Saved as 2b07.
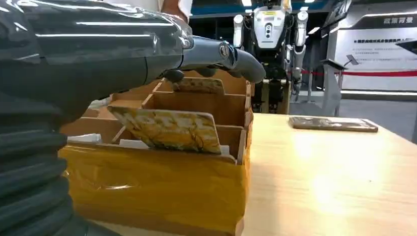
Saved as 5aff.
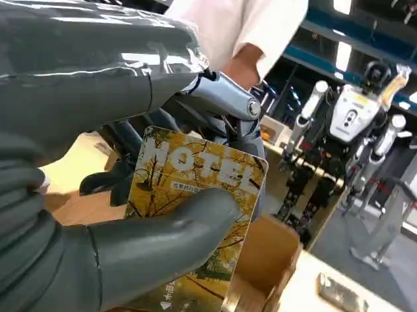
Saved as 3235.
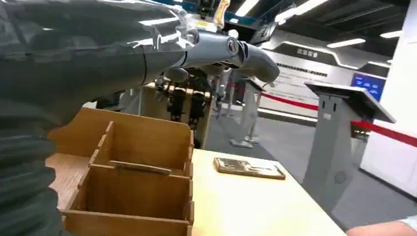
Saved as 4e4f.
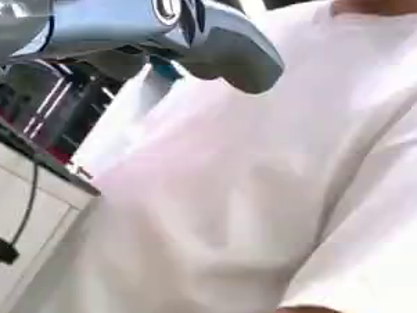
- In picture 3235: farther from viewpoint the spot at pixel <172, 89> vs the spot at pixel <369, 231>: The spot at pixel <172, 89>.
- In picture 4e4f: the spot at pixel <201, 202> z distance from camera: 25 in.
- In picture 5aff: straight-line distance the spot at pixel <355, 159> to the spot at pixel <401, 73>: 24 in.
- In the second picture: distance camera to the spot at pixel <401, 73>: 66 in.
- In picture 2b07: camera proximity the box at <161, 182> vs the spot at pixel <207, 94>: The box at <161, 182>.
